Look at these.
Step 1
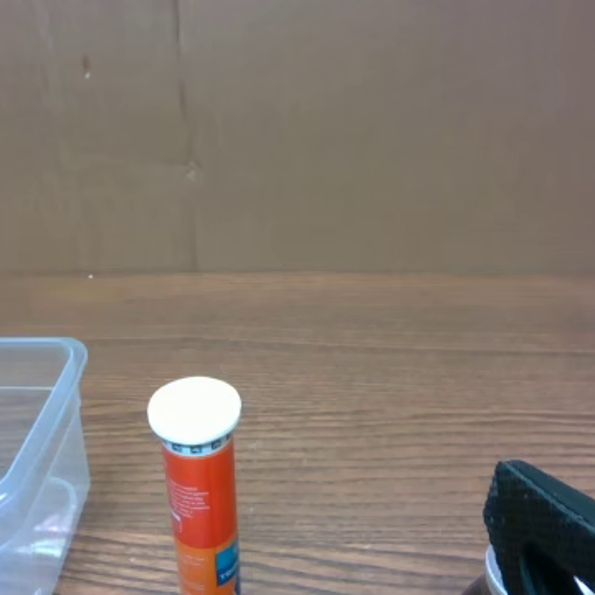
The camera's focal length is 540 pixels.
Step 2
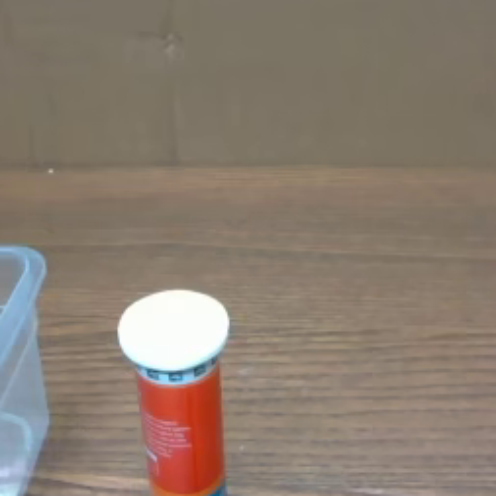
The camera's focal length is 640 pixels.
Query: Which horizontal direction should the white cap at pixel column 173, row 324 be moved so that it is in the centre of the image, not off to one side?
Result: Right
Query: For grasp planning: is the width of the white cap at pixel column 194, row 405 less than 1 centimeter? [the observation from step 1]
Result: No
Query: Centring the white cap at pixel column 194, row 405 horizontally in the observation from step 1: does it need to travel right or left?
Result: Right
